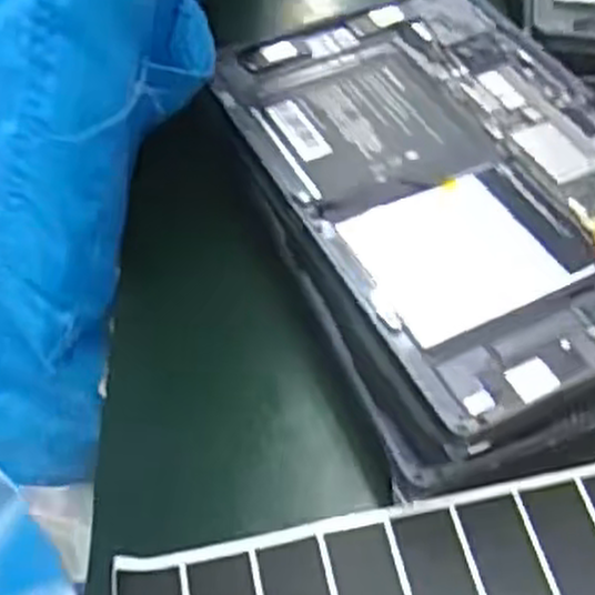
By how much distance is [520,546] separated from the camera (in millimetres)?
344

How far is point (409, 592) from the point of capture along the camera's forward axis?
335 mm

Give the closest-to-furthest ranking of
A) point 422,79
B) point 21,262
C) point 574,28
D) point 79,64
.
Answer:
point 79,64, point 21,262, point 422,79, point 574,28

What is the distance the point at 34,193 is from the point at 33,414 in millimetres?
187

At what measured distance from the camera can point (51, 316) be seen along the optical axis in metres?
0.424

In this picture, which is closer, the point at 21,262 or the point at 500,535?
the point at 500,535

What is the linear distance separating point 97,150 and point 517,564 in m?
0.232

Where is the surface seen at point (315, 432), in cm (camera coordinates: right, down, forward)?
(0.8, 5.8, 38.1)

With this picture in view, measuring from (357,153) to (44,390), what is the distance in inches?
8.58

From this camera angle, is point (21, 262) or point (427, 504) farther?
point (21, 262)

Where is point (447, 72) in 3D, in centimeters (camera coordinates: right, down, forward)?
(7.8, -11.7, 44.9)

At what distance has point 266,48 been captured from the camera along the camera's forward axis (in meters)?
0.467

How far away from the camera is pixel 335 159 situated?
412mm

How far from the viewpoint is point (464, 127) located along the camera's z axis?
422 mm

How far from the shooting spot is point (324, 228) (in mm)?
383

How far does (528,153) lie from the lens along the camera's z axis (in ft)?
1.351

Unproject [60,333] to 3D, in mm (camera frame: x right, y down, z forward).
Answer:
(-115, 17, 432)

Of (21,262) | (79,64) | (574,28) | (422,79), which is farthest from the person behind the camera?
(574,28)

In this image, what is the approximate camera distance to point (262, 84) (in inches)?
17.68

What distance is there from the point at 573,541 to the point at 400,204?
157 mm

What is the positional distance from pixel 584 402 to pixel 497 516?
0.058 meters

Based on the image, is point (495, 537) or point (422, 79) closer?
point (495, 537)

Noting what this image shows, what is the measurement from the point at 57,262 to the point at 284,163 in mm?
113
